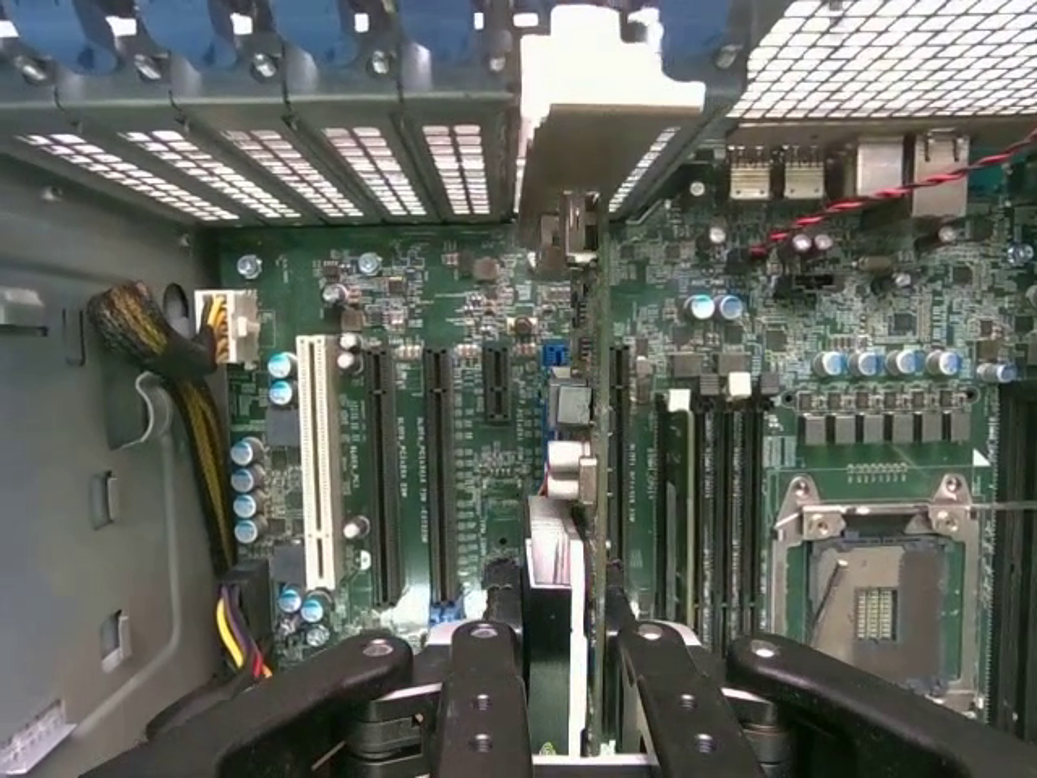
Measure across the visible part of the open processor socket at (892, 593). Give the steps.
Real size ~ 7.7 cm
Opposite edges: (770, 595), (979, 592)
Apparent size = sqrt((979 - 770)**2 + (595 - 592)**2) = 209 px
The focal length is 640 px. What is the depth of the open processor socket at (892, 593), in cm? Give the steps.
Distance from the camera = focal length * real size / apparent size = 640 * 7.7 / 209 = 23.6 cm
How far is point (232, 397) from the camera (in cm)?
22.2
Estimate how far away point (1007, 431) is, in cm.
22.5
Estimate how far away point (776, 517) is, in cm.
22.8
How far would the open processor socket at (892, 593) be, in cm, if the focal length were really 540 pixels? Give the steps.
Distance from the camera = focal length * real size / apparent size = 540 * 7.7 / 209 = 19.9 cm
